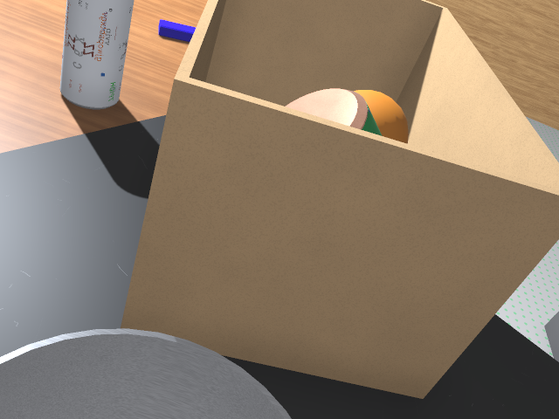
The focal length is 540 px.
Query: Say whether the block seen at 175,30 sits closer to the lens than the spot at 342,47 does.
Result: no
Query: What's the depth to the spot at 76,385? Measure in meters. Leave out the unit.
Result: 0.249
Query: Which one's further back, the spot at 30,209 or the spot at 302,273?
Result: spot at 30,209
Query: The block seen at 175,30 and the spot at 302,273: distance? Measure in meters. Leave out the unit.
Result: 0.478
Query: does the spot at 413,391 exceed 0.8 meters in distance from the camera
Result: no
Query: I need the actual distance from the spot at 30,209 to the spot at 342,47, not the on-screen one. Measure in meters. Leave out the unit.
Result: 0.313
